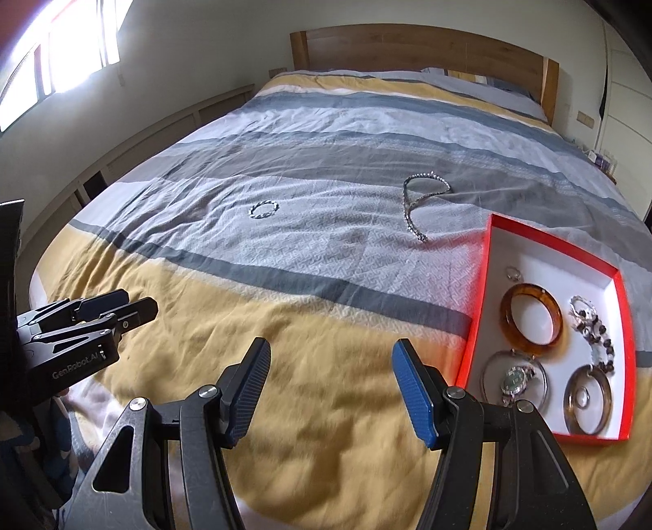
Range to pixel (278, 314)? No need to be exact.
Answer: 207 mm
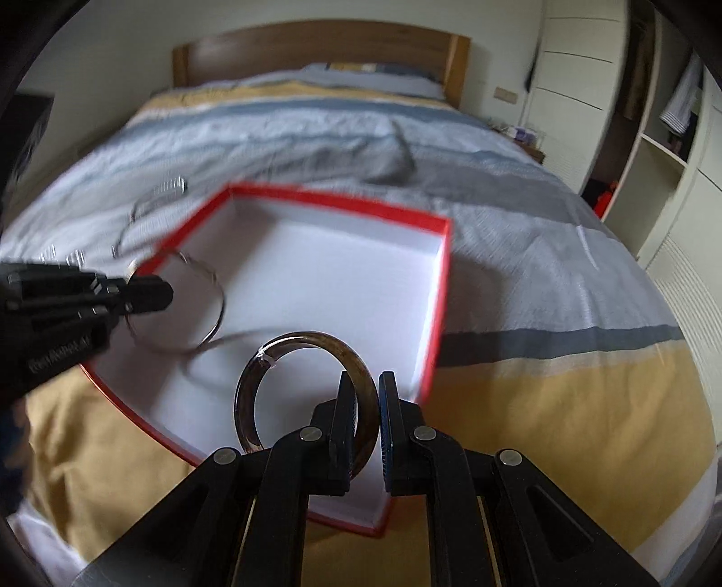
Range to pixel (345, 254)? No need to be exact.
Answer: 219 mm
